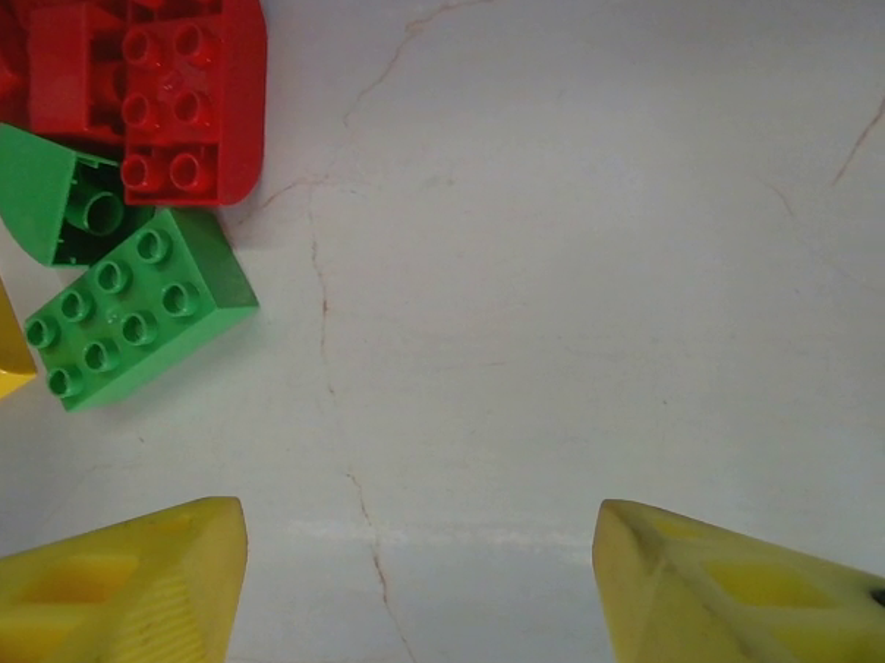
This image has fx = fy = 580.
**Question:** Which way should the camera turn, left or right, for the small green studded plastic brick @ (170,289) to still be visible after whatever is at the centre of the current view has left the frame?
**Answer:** Left

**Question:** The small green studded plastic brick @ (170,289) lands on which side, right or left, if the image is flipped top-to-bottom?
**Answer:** Left

